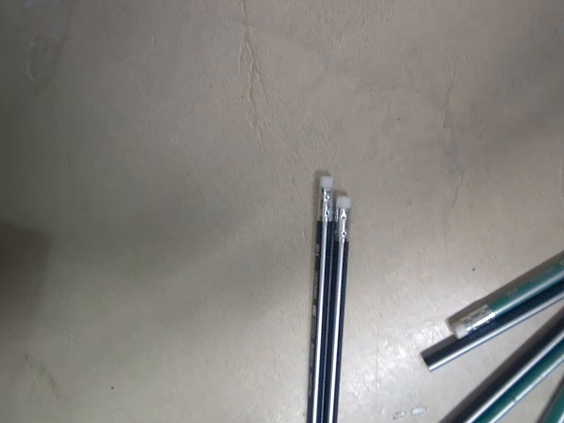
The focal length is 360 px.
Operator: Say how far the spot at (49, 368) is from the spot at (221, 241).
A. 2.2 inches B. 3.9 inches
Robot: B. 3.9 inches
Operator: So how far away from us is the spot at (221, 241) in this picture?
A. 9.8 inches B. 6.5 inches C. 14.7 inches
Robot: B. 6.5 inches
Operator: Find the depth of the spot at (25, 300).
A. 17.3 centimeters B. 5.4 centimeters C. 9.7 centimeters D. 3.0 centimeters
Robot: A. 17.3 centimeters
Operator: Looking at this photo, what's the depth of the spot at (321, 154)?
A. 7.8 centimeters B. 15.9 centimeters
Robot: B. 15.9 centimeters
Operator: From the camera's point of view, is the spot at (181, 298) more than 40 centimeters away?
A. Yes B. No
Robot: B. No
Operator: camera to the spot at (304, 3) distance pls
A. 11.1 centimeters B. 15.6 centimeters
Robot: B. 15.6 centimeters
